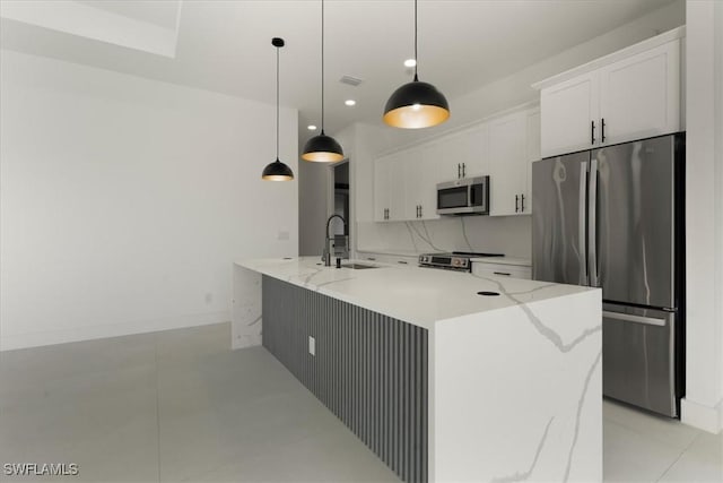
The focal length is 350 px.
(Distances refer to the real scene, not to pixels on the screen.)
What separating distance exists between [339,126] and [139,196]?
10.0ft

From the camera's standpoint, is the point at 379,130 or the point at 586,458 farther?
the point at 379,130

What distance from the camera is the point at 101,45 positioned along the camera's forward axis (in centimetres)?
338

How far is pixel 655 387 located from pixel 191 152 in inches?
193

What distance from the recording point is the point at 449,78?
399 centimetres

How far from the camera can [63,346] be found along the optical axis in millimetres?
3561

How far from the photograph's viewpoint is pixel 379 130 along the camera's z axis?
5.84m

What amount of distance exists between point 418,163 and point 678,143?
2.88 m

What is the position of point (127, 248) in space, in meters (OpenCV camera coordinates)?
(-2.64, 0.08, 4.00)

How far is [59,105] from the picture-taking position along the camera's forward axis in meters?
3.66

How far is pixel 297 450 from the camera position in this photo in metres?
1.85

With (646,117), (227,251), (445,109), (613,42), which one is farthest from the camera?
(227,251)

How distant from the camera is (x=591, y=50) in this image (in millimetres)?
3180

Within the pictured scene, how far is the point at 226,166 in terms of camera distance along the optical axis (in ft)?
15.1

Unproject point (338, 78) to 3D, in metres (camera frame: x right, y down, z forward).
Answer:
(-0.26, -1.84, 4.01)

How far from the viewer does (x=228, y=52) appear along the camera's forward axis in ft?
11.4

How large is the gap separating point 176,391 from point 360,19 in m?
3.19

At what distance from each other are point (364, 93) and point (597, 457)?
4.08m

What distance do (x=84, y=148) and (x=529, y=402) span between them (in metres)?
4.63

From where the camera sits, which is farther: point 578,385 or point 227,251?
point 227,251

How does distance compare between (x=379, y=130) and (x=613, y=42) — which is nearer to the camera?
(x=613, y=42)

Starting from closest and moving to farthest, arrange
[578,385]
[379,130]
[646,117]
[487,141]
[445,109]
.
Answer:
[578,385], [445,109], [646,117], [487,141], [379,130]

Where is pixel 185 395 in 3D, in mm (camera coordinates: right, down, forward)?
(-1222, 1069, 2469)
